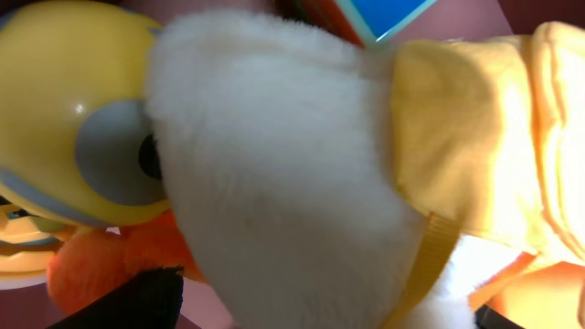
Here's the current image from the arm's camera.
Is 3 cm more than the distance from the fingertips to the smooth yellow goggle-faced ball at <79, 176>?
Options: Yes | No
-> No
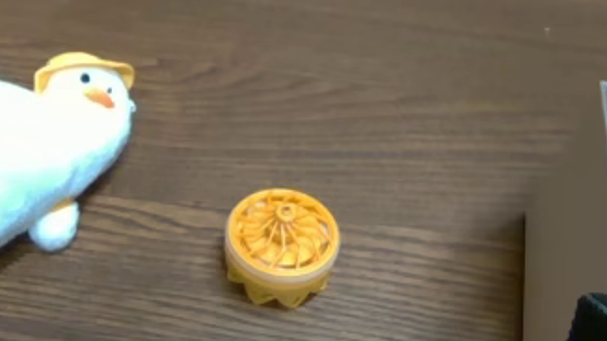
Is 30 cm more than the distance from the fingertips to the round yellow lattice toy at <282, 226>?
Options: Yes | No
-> Yes
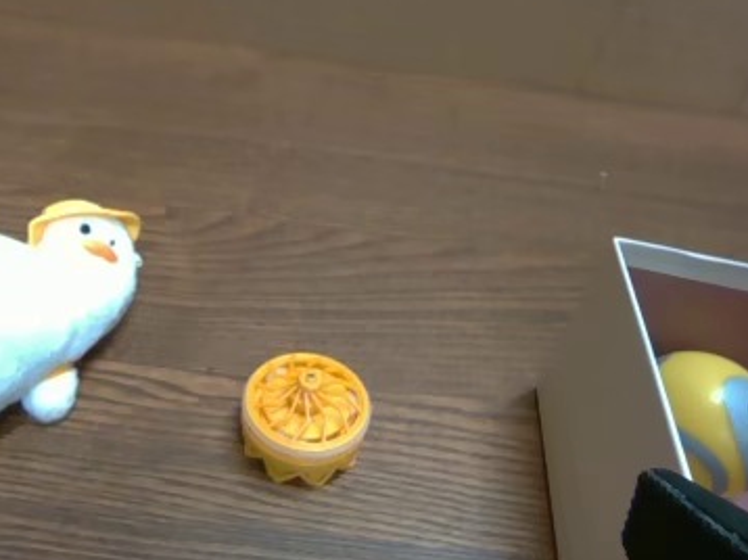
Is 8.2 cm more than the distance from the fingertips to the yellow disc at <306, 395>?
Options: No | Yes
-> No
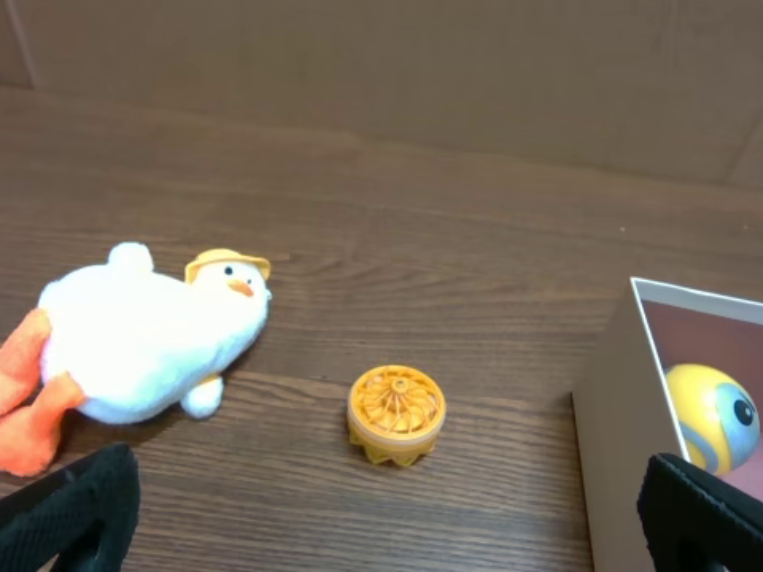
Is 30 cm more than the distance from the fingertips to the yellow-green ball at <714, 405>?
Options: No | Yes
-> Yes
